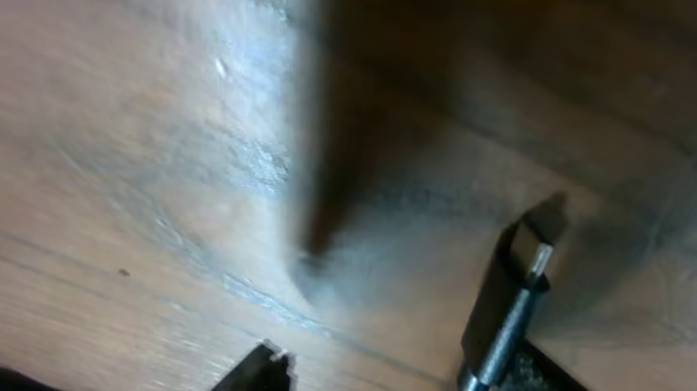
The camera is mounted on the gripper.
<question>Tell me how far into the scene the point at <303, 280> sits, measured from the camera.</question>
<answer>0.097 metres</answer>
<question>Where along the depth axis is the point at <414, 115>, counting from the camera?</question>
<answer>0.063 metres</answer>
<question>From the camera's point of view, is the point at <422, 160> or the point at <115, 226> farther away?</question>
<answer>the point at <115, 226></answer>
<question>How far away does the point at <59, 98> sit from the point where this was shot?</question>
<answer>0.075 metres</answer>
